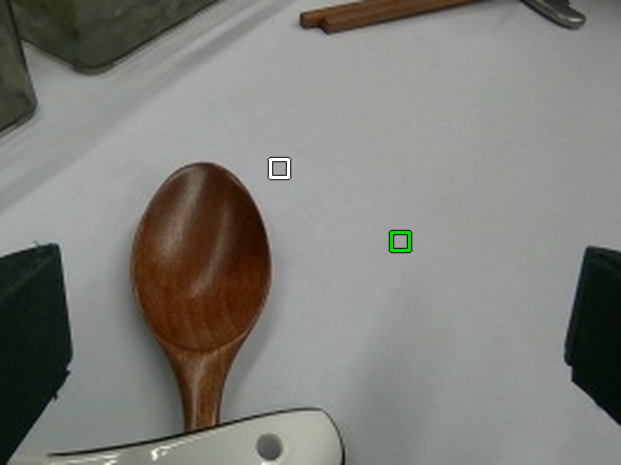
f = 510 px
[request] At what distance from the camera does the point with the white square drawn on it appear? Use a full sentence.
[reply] The z-distance from the camera to the point with the white square drawn on it is 205 mm.
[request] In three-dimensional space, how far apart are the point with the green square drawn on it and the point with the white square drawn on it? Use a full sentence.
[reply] distance from the point with the green square drawn on it to the point with the white square drawn on it is roughly 55 mm
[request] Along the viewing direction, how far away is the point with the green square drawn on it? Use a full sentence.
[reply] The camera sees the point with the green square drawn on it at a depth of 190 mm.
